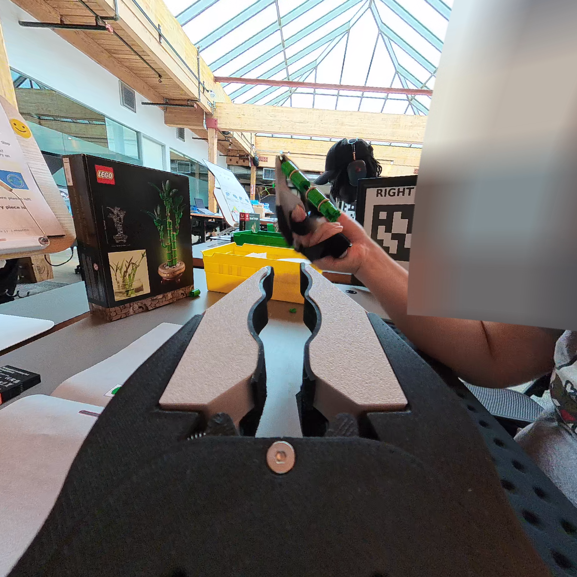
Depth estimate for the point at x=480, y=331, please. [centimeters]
33.1 cm
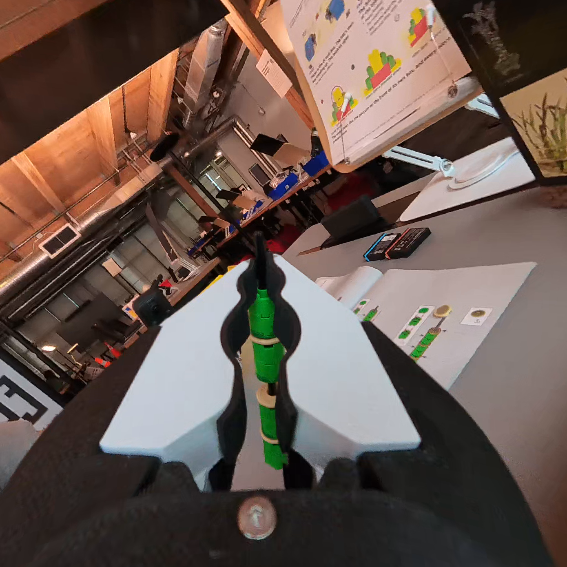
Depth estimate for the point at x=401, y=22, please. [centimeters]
39.4 cm
